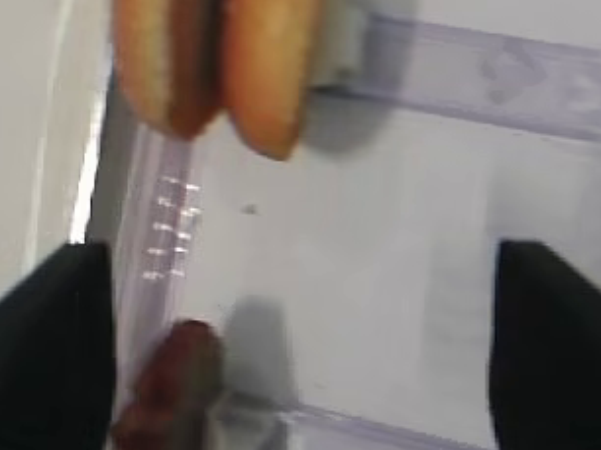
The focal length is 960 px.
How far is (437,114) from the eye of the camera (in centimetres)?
35.3

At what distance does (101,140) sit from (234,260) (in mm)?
67

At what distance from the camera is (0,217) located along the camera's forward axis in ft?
1.245

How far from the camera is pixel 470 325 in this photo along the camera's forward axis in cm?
35.4

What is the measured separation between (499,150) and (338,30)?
0.080m

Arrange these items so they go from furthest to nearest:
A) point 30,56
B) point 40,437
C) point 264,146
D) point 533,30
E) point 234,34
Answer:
point 30,56, point 533,30, point 264,146, point 234,34, point 40,437

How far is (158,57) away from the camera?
0.264 metres

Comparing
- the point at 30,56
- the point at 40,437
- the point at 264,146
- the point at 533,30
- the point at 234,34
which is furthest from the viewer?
the point at 30,56

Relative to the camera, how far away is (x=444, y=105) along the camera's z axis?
35.3cm

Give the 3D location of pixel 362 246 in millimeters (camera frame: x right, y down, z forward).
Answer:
(23, 8, 359)

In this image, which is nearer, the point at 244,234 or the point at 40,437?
the point at 40,437

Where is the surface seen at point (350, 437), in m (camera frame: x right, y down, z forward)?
(0.018, 0.076, 0.361)

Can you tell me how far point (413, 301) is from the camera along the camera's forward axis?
0.357 meters

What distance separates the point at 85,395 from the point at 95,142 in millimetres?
251

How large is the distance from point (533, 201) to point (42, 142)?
7.45 inches

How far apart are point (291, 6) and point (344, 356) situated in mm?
147

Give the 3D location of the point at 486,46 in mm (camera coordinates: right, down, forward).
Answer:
(69, -66, 350)

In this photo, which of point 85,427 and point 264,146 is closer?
point 85,427

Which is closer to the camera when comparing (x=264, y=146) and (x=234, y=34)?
(x=234, y=34)

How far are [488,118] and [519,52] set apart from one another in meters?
0.027

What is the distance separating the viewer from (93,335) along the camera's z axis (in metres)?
0.110

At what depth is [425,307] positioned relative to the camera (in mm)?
356

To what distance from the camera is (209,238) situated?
0.366 m
